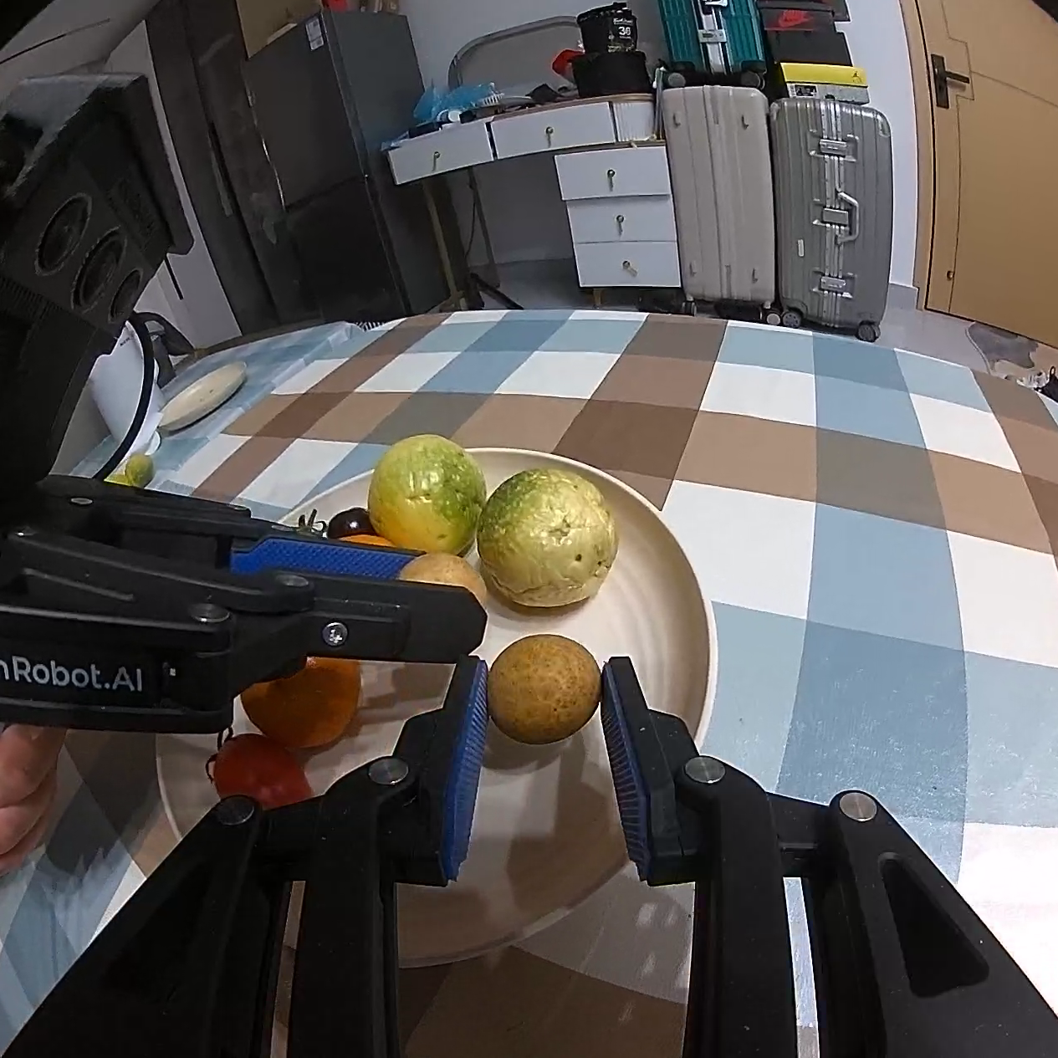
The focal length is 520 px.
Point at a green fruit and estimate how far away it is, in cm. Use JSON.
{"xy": [549, 542], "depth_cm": 15.3}
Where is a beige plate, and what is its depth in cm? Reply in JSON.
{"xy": [549, 844], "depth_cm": 12.3}
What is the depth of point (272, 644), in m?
0.083
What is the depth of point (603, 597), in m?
0.181
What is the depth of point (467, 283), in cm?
198.2
